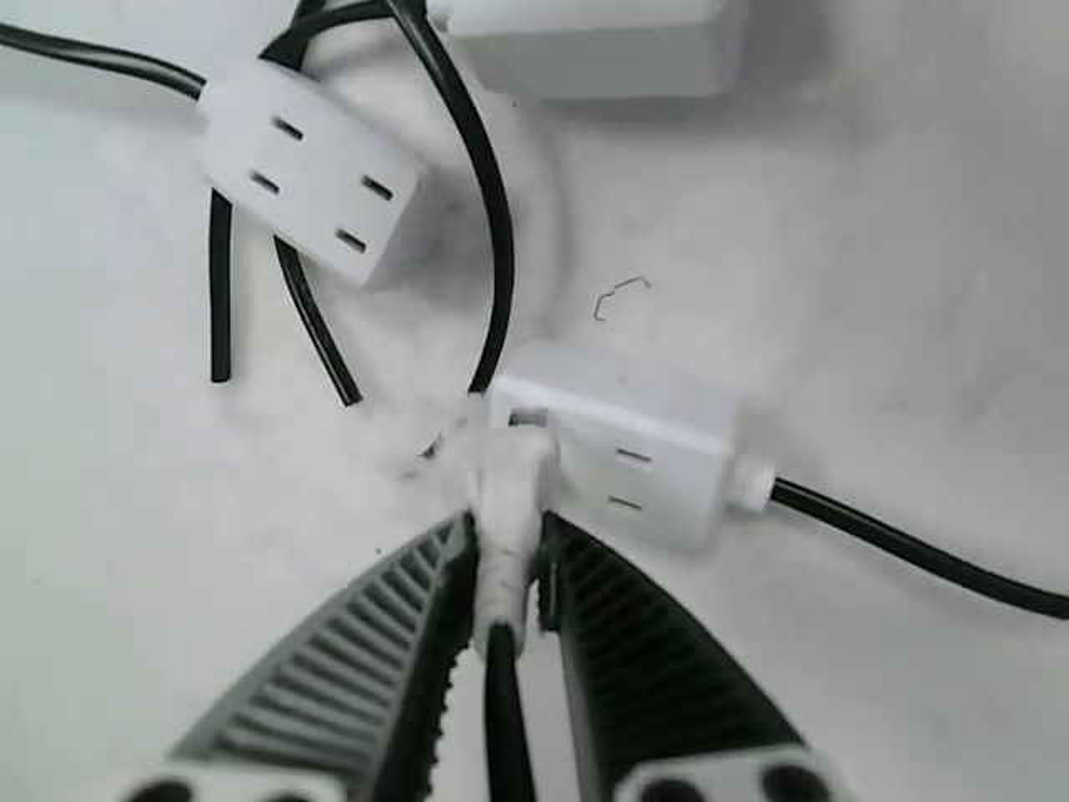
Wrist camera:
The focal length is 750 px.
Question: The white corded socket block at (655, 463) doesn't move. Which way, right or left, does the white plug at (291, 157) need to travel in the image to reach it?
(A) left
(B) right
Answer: (B)

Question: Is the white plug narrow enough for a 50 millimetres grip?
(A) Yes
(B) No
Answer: (A)

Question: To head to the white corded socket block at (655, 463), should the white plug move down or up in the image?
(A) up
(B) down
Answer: (B)

